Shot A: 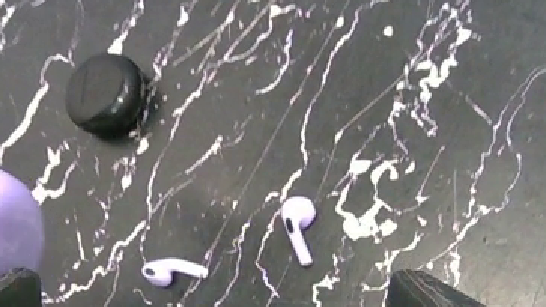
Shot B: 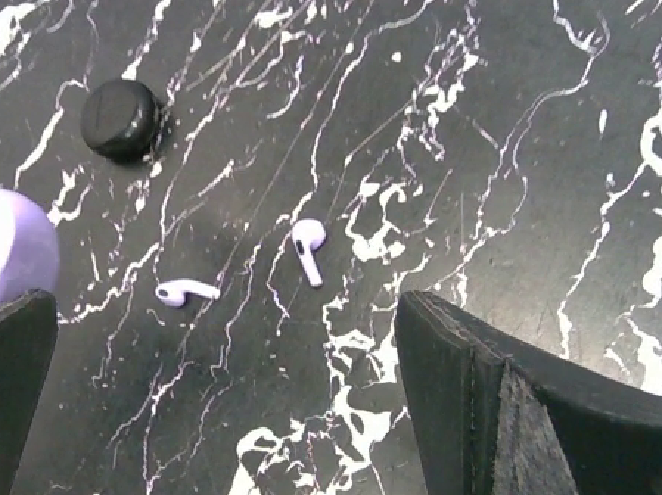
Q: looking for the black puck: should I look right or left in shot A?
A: left
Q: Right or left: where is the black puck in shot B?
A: left
